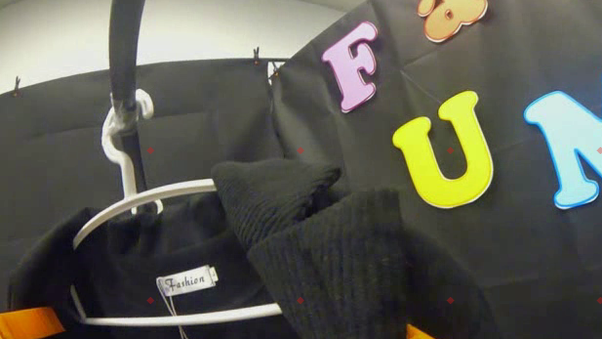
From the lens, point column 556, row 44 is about 50.3 cm away.
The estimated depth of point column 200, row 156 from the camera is 128.7 cm.
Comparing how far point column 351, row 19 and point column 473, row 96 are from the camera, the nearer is point column 473, row 96.
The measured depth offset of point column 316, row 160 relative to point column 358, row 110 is 16.1 cm.
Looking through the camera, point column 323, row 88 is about 121.5 cm away.
